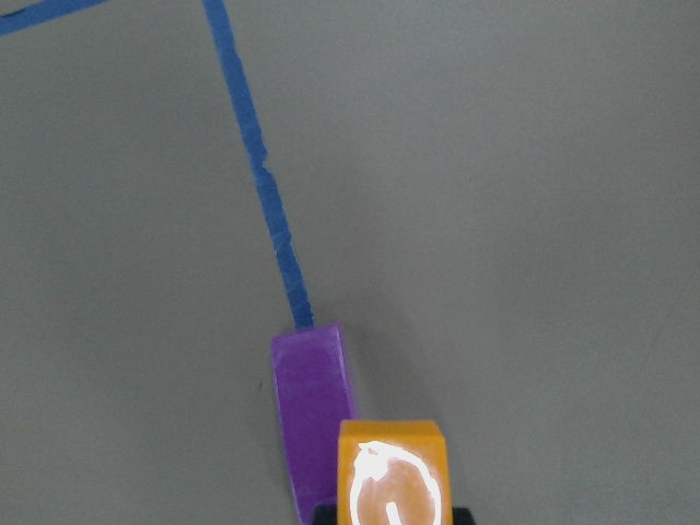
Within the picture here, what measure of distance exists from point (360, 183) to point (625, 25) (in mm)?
144

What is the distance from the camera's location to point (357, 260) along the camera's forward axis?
24.1 centimetres

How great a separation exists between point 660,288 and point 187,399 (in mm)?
230

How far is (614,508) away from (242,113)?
10.12 inches

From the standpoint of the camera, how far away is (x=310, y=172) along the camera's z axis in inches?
9.52

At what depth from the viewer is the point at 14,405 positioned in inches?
9.74

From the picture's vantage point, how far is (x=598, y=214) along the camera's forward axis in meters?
0.237

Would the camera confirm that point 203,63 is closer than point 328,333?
No

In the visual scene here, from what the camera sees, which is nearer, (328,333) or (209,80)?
(328,333)

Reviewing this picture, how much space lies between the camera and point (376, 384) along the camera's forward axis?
0.789 ft

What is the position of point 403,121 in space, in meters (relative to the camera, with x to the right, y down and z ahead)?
(0.025, -0.066, 0.240)

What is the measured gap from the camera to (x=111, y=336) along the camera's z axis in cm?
24.6

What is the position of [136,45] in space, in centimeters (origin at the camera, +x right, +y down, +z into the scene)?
(-10.4, -10.4, 24.5)

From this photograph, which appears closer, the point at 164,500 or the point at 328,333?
the point at 328,333

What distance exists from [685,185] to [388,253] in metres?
0.142

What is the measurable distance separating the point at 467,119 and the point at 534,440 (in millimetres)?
155

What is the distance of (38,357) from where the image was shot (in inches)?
9.72

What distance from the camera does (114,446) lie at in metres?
0.245

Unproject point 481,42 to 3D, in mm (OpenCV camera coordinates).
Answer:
(62, -103, 239)

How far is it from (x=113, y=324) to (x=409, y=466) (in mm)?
168

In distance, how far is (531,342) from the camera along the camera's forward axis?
0.238 metres
